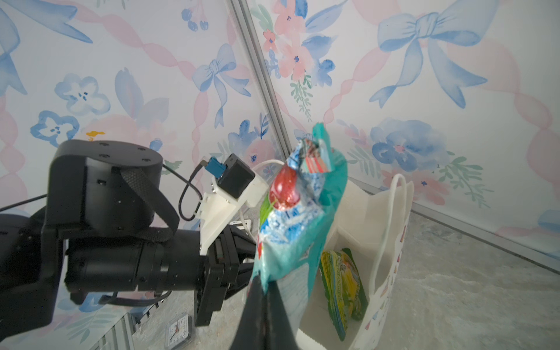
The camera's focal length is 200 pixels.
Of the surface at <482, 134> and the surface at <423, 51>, the surface at <423, 51> is higher.
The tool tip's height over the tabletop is 16.1in.
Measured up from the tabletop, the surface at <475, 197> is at 2.5in.
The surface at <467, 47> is 13.3in above the tabletop.
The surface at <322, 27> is 15.5in above the tabletop.
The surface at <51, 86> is 20.0in above the tabletop.
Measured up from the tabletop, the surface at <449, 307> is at 0.0in.
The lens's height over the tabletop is 19.9in.
